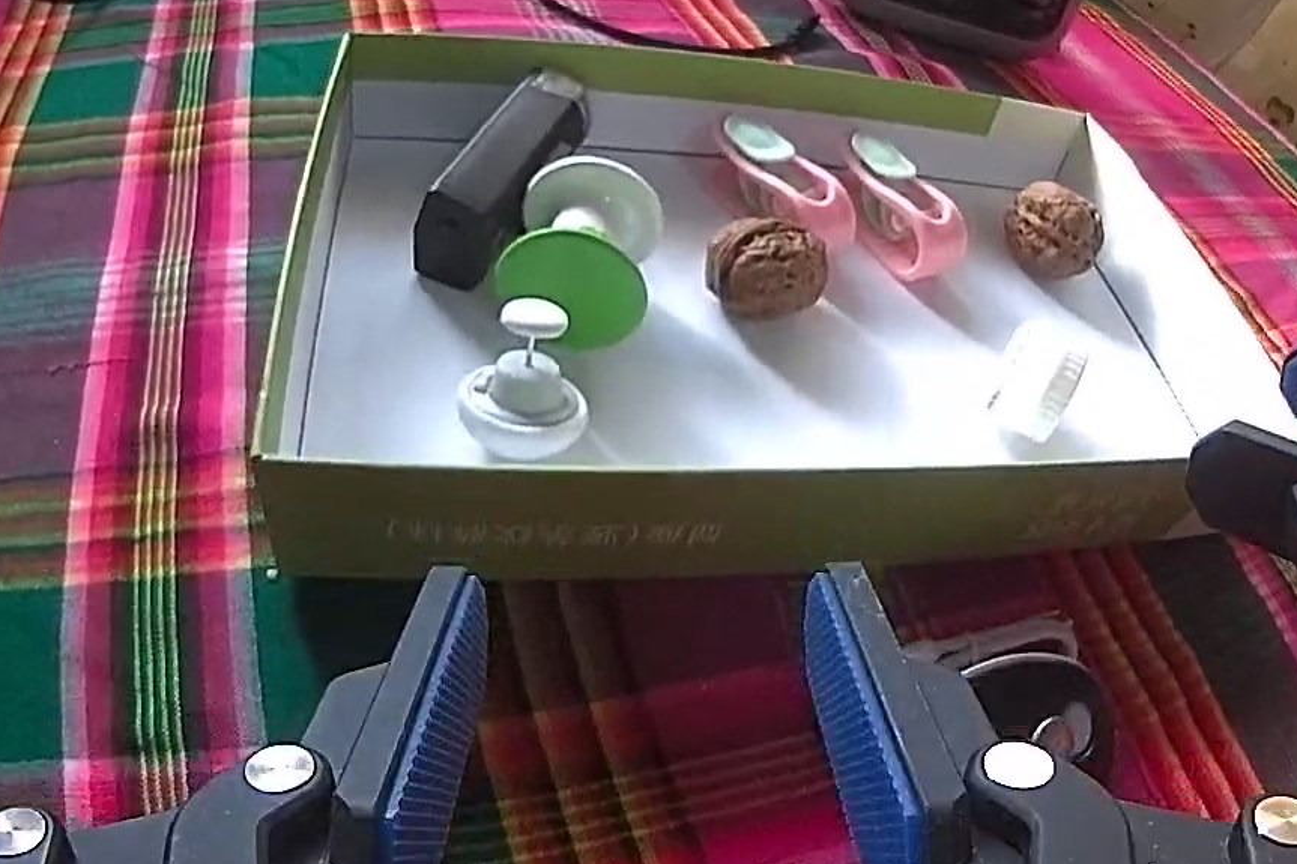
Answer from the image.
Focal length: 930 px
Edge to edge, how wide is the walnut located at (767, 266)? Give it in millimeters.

About 30 millimeters

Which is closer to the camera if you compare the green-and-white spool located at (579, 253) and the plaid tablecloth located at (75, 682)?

The plaid tablecloth

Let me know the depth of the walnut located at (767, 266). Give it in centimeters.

About 21.3 centimeters

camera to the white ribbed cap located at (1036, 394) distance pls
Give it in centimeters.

About 20.2 centimeters

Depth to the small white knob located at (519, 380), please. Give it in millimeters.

About 176 millimeters

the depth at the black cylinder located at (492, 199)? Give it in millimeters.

About 204 millimeters

